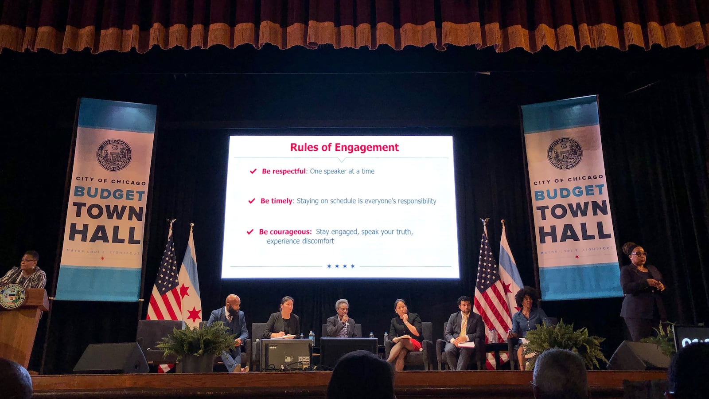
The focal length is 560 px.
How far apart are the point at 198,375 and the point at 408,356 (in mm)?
3376

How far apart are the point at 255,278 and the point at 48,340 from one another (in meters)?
2.25

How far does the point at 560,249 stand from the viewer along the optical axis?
562cm

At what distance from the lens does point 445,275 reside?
5848 millimetres

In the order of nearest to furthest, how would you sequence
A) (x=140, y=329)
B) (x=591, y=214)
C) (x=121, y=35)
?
(x=121, y=35) → (x=140, y=329) → (x=591, y=214)

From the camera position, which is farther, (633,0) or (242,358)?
(242,358)

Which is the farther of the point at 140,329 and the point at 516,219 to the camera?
the point at 516,219

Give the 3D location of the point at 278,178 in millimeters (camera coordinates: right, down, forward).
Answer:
(-823, -224, 6086)

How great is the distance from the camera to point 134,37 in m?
2.96

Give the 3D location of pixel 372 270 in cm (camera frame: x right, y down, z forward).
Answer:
(18, 74, 586)

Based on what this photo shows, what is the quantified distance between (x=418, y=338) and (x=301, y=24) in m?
3.48

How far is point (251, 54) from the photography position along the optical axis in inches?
227

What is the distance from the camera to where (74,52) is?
5.29 meters

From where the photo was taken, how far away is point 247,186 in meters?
6.07

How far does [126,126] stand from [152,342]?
231 centimetres

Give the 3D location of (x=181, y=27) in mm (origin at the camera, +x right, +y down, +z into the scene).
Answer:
(-920, -918, 2980)

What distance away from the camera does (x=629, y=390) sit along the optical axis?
6.20ft

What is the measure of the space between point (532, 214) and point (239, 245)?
306cm

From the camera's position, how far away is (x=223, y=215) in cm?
637

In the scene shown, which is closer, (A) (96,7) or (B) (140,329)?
(A) (96,7)

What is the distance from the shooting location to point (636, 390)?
1879mm

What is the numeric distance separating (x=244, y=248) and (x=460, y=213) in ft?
8.13

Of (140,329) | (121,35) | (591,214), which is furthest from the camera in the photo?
(591,214)
